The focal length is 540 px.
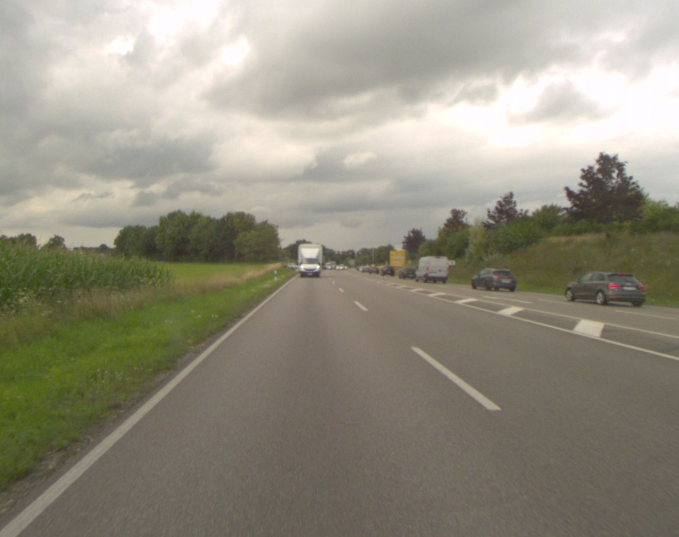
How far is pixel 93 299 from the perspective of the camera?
46.3ft

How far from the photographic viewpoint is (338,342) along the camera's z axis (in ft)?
36.6

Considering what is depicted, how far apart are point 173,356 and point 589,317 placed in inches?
523

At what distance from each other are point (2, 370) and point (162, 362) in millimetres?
2569

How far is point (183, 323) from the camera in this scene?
14568mm

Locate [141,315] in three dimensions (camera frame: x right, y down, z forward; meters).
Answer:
(-6.14, 1.44, 16.23)

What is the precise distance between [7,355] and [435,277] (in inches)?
1696

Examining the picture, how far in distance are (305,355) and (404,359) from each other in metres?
1.82

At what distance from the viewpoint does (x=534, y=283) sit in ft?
144

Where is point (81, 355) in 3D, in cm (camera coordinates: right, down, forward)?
(-513, 172, 1034)

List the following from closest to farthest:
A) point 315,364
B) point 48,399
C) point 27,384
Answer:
point 48,399
point 27,384
point 315,364

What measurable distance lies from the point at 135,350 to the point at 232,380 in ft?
9.49

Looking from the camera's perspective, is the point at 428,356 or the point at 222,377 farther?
the point at 428,356

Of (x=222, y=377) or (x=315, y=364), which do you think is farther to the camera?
(x=315, y=364)

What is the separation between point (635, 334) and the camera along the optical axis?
12.8 m

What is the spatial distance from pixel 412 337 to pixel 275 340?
9.72ft

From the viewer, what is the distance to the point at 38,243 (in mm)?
18732

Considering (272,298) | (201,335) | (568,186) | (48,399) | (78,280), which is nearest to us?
(48,399)

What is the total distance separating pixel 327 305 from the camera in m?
20.8

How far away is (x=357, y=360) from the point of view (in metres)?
9.16

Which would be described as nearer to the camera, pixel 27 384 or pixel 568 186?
pixel 27 384

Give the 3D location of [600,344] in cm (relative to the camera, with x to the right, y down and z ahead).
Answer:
(507, 149, 1101)

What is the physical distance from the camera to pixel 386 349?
10.3m
